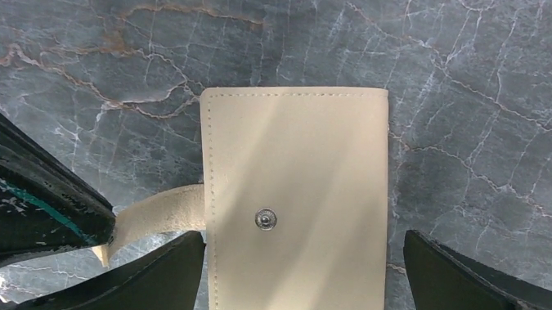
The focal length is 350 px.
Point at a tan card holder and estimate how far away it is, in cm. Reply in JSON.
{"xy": [292, 204], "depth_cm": 14.4}
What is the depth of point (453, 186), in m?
0.159
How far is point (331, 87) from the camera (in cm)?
13.8
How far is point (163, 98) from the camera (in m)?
0.159
